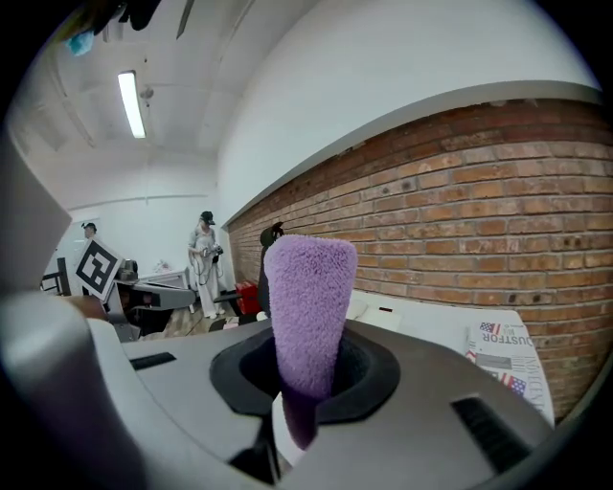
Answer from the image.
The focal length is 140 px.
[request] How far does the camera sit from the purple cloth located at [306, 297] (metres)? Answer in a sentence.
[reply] The distance from the camera to the purple cloth located at [306, 297] is 0.060 metres.
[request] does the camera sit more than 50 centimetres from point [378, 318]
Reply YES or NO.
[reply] NO
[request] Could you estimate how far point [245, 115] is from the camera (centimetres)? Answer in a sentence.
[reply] In camera coordinates, point [245, 115] has a depth of 124.0 centimetres.
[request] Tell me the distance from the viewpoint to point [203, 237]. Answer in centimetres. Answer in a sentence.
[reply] In this image, the depth of point [203, 237] is roughly 185.3 centimetres.
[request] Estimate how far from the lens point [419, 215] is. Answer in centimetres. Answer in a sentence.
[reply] The camera is separated from point [419, 215] by 45.3 centimetres.
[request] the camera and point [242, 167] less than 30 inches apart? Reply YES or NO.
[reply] NO
